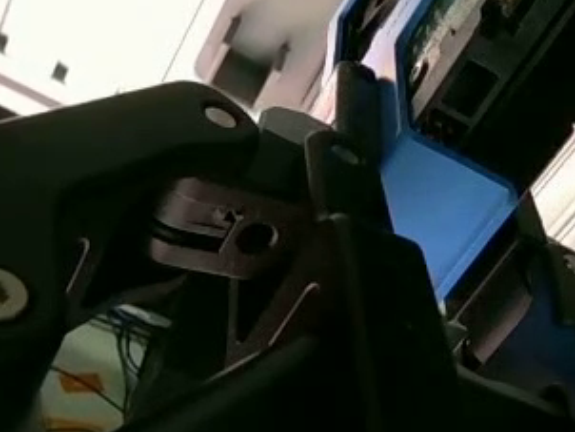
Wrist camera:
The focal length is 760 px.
How much distance separates the camera from the spot at pixel (96, 139)?
A. 3.0 cm B. 17.2 cm C. 5.3 cm D. 9.6 cm
-> D
Is the distance from the camera to the spot at pixel (80, 18) smaller than the distance from the camera to the spot at pixel (46, 347)?
A. Yes B. No
-> B
Please report the distance between the lens and the spot at pixel (574, 368).
A. 9.7 cm B. 36.9 cm C. 15.2 cm D. 23.7 cm
-> A
Say the depth of the spot at pixel (438, 257).
A. 7.7 cm B. 2.5 cm C. 13.6 cm D. 4.4 cm
-> C
